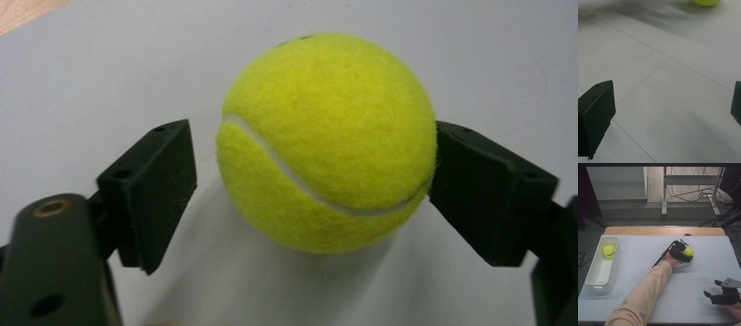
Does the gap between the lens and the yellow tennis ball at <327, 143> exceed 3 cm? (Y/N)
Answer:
Y.
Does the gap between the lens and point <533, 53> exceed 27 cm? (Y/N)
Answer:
N.
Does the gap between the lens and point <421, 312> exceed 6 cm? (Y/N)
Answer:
Y.
